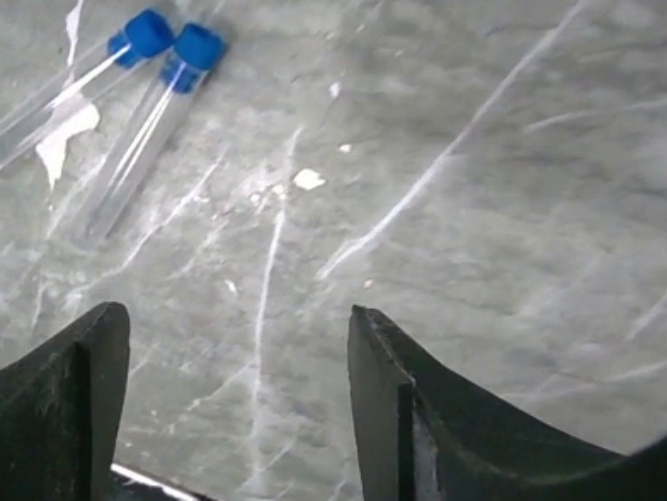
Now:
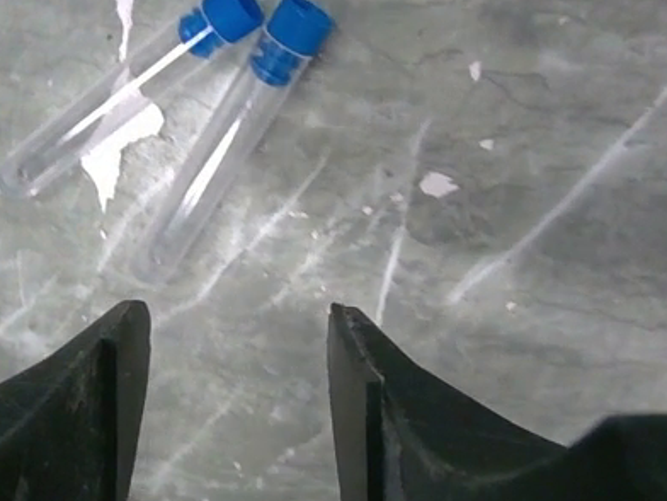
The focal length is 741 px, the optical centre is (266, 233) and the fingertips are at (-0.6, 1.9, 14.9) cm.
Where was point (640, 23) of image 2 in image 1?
[456, 58]
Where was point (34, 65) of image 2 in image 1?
[3, 69]
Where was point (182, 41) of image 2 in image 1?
[110, 55]
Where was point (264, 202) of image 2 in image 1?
[175, 188]
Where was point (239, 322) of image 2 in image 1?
[156, 287]
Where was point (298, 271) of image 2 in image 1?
[202, 246]
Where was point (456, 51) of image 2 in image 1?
[320, 73]
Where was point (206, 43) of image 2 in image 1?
[127, 57]
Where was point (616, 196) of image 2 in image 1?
[446, 196]
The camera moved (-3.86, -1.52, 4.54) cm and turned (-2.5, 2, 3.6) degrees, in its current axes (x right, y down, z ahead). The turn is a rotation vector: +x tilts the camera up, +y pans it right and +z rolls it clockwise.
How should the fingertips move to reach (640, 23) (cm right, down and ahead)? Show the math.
Same point in image 1: (456, 58)
Lens distortion: small
Without the rotation = (456, 58) rotated by (2.5, -2, -3.6) degrees = (418, 14)
Shift in x = 418 - 640 = -222 px
Pixels from centre = 418 - 266 = 152 px
Depth = (focal length * move right - pixels from centre * move ahead) / shift = (741 * (-3.86) - 152 * 4.54) / (-222) = (-2860.26 - 690.08) / (-222) = -3550.34 / (-222) = 16.0 cm
Right of the camera = (x - centre x) * depth / focal length = (640 - 266) * 16.0 / 741 = 8.1 cm
Down from the camera = (y - centre y) * depth / focal length = (23 - 233) * 16.0 / 741 = -4.5 cm
From the fingertips = (right, down, depth) - fingertips = (8.1, -4.5, 16.0) - (-0.6, 1.9, 14.9) = (8.7, -6.4, 1.1) cm
Between the fingers? no
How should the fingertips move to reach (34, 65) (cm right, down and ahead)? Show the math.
Same point in image 1: (3, 69)
Lens distortion: small
Without the rotation = (3, 69) rotated by (2.5, -2, -3.6) degrees = (-40, 50)
Shift in x = -40 - 34 = -74 px
Pixels from centre = -40 - 266 = -306 px
Depth = (focal length * move right - pixels from centre * move ahead) / shift = (741 * (-3.86) - (-306) * 4.54) / (-74) = (-2860.26 - (-1389.24)) / (-74) = -1471.02 / (-74) = 19.9 cm
Right of the camera = (x - centre x) * depth / focal length = (34 - 266) * 19.9 / 741 = -6.2 cm
Down from the camera = (y - centre y) * depth / focal length = (65 - 233) * 19.9 / 741 = -4.5 cm
From the fingertips = (right, down, depth) - fingertips = (-6.2, -4.5, 19.9) - (-0.6, 1.9, 14.9) = (-5.6, -6.4, 5.0) cm
Between the fingers? no
